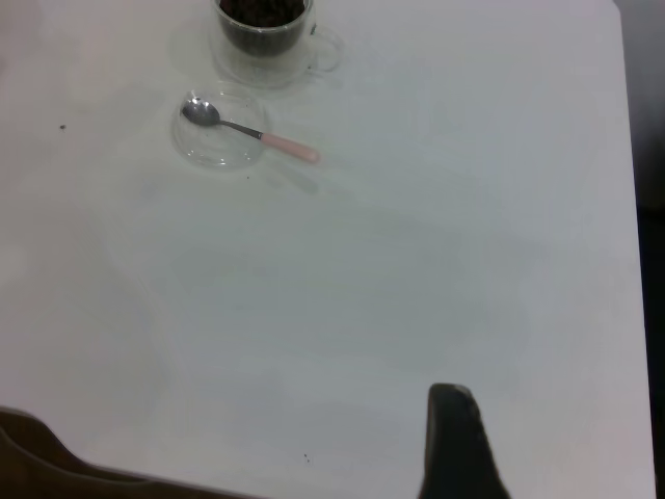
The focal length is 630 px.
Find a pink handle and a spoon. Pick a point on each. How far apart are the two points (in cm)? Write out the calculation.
Pink handle: at (287, 146), depth ≈ 56.8 cm
Spoon: at (200, 111), depth ≈ 57.2 cm
Gap across the image ≈ 8.5 cm
Depth gap = 57.2 − 56.8 = 0.4 cm
Straight-line distance = √(gap across the image² + depth gap²) = √(8.5² + 0.4²) = 8.5 cm
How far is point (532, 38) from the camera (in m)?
0.664
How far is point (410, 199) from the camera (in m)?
0.555
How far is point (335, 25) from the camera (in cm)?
64.6
